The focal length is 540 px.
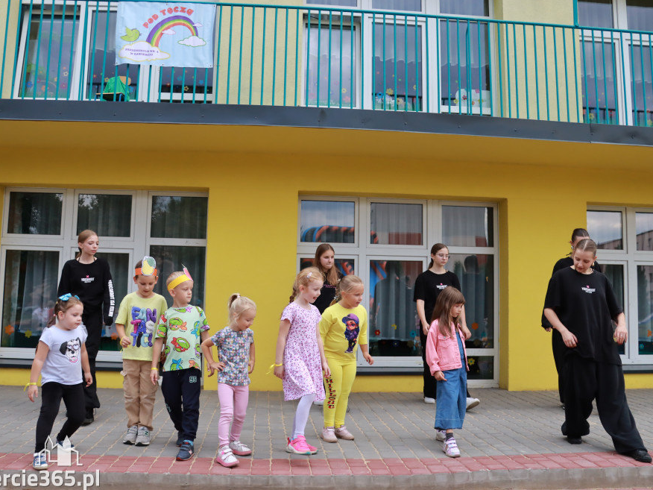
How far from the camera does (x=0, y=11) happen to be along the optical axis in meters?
7.38

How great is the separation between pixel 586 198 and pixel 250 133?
4797mm

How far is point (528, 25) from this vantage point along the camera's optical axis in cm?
781

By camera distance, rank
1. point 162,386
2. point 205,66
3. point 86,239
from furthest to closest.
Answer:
point 205,66, point 86,239, point 162,386

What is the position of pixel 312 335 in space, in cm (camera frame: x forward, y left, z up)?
(435, 11, -72)

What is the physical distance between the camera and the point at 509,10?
316 inches

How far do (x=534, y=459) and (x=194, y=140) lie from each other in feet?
16.6

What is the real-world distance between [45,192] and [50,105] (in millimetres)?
1810

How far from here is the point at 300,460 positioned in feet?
13.3

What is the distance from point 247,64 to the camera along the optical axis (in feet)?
24.2

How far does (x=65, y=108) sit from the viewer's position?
601 centimetres

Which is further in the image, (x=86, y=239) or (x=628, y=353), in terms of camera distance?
(x=628, y=353)

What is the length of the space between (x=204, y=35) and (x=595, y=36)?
5.89 meters

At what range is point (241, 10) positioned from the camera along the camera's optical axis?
23.4 feet

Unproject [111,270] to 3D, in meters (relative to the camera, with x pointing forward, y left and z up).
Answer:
(7.43, 2.96, -0.35)

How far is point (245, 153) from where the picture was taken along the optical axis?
720cm

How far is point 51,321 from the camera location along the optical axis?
13.1ft

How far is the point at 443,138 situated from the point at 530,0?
3.23m

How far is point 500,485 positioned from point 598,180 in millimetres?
5400

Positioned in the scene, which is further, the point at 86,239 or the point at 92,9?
the point at 92,9

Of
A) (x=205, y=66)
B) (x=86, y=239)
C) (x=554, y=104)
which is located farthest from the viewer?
(x=554, y=104)

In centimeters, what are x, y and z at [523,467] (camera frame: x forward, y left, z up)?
(399, -144, -162)
